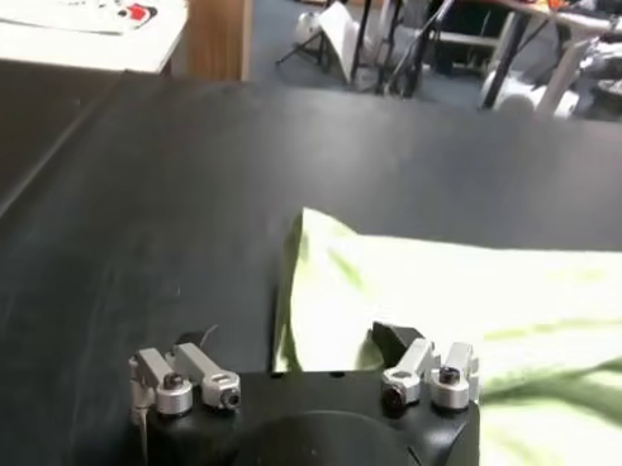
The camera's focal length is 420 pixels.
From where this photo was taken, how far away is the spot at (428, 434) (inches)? It's about 5.6 inches away.
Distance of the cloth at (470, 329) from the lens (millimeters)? The depth is 266 millimeters.
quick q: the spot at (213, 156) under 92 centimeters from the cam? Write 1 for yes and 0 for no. 1
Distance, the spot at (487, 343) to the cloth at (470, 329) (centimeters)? approx 1.2 centimeters
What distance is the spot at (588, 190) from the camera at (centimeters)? Close to 44.0 centimeters.
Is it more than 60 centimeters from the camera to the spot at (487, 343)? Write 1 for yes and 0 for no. 0
